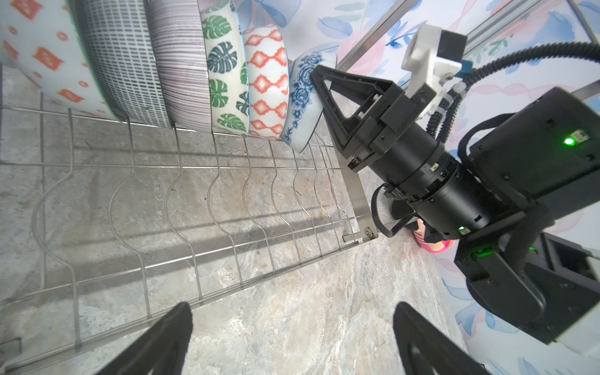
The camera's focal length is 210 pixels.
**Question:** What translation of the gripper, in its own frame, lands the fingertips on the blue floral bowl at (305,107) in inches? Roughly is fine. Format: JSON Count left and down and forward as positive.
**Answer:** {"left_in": -1, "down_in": -2, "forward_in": 7}

